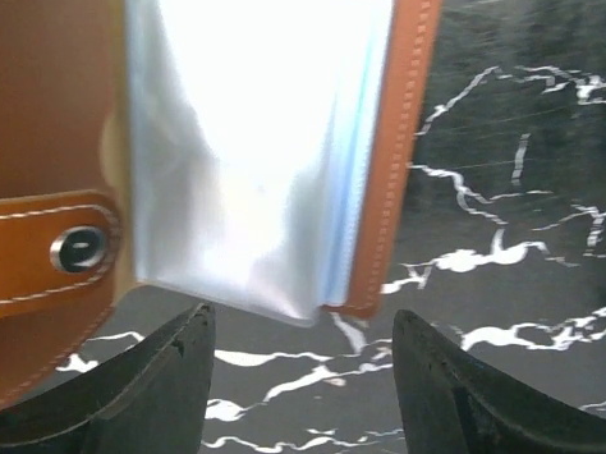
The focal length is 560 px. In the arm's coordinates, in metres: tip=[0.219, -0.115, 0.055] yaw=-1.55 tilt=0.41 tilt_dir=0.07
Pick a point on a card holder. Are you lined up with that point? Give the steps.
Card holder: at (159, 93)
Spot straight below the gripper: (303, 269)
Offset right in the image ≈ -0.042 m
Offset up in the image ≈ 0.053 m
Image right, in the arm's axes = (cos(yaw), sin(yaw)) = (cos(-1.55), sin(-1.55)) = (0.021, -1.000)
Image up, in the arm's axes = (-sin(yaw), cos(yaw)) = (1.000, 0.021)
Move = offset right · image right + offset up · image up = -0.042 · (0.021, -1.000) + 0.053 · (1.000, 0.021) = (0.052, 0.043) m
New position = tip + move = (0.219, -0.115) + (0.052, 0.043) = (0.271, -0.072) m
Length of the move = √(0.052² + 0.043²) = 0.067 m
Lined up (within 0.02 m)? 0.067 ≥ 0.02, so no
